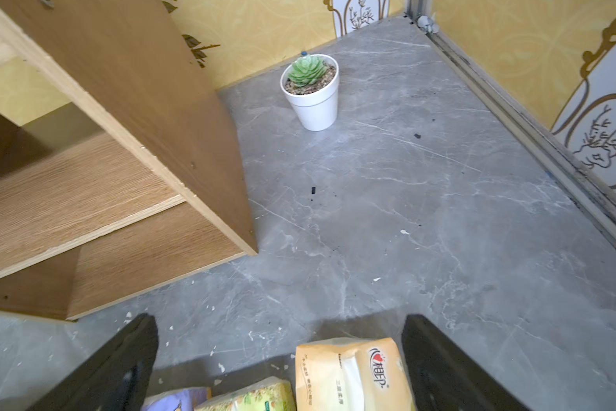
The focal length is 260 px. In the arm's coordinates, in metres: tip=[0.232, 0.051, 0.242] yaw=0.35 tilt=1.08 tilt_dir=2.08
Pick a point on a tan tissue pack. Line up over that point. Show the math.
Tan tissue pack: at (349, 372)
Going straight down, the gripper lands at: (333, 352)
Gap right in the image ≈ 0.013 m
Gap up in the image ≈ -0.014 m
Image right, in the arm's axes = (cos(yaw), sin(yaw)) = (cos(0.35), sin(0.35)) = (0.939, 0.343)
Image up, in the arm's axes = (-sin(yaw), cos(yaw)) = (-0.343, 0.939)
Move = gap right * image right + gap up * image up = 0.013 * (0.939, 0.343) + (-0.014) * (-0.343, 0.939) = (0.017, -0.009) m
Goal = tip + move = (0.232, 0.051) + (0.017, -0.009) = (0.249, 0.042) m
Length of the move = sqrt(0.017^2 + (-0.009)^2) = 0.019 m
Lined up to begin with (within 0.02 m)? 0.019 < 0.02, so yes
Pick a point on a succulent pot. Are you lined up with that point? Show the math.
Succulent pot: at (315, 106)
Going straight down, the gripper lands at: (333, 352)
Gap right in the image ≈ 0.008 m (measured in the arm's xy plane; from this camera angle, the point appears left of the landing spot)
Gap up in the image ≈ 0.304 m
Image right, in the arm's axes = (cos(yaw), sin(yaw)) = (cos(0.35), sin(0.35)) = (0.939, 0.343)
Image up, in the arm's axes = (-sin(yaw), cos(yaw)) = (-0.343, 0.939)
Move = gap right * image right + gap up * image up = 0.008 * (0.939, 0.343) + 0.304 * (-0.343, 0.939) = (-0.097, 0.288) m
Goal = tip + move = (0.232, 0.051) + (-0.097, 0.288) = (0.135, 0.339) m
Length of the move = sqrt((-0.097)^2 + 0.288^2) = 0.304 m
Lined up (within 0.02 m)? 0.304 >= 0.02, so no
